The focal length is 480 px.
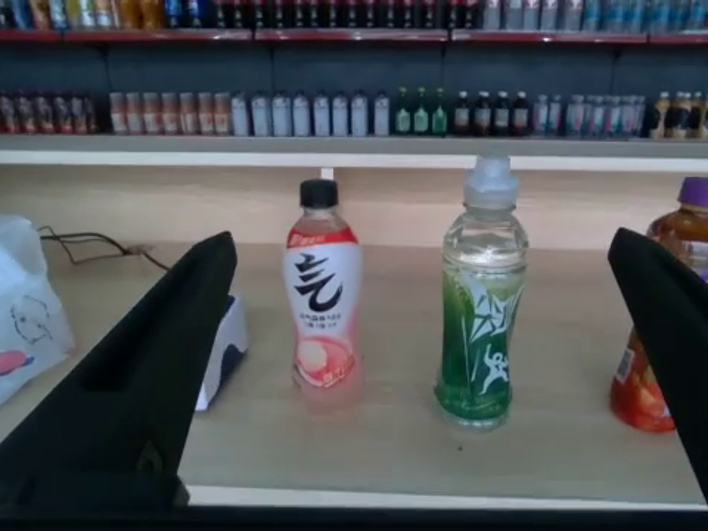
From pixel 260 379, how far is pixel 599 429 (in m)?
0.333

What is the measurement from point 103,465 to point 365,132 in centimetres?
227.9

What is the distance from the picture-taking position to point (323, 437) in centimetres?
43.3

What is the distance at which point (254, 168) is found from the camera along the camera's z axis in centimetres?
80.7

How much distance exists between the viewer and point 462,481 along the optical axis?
38.3 centimetres

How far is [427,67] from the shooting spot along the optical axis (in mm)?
2183

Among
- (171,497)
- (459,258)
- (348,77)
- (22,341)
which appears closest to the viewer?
(171,497)

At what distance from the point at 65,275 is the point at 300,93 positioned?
1.696m

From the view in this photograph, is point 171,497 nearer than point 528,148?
Yes

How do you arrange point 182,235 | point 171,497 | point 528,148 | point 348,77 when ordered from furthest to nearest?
point 348,77
point 182,235
point 528,148
point 171,497

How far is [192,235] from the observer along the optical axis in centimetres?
87.3

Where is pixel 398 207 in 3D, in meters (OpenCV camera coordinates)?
(0.076, -0.094, 0.792)

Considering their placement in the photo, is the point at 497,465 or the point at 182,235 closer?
the point at 497,465

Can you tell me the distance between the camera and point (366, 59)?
2206mm

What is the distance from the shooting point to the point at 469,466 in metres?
0.396

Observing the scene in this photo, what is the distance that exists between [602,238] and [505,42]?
4.770 feet

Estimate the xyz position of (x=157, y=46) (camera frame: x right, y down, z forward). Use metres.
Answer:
(-0.899, -1.007, 2.287)

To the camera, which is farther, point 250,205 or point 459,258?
point 250,205

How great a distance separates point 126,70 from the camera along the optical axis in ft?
7.738

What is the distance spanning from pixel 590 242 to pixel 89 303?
0.765 m

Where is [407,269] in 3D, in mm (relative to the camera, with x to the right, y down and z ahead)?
(85, 7, 740)

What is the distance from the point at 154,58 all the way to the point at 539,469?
248.5 centimetres

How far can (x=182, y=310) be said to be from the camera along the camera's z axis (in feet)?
0.314
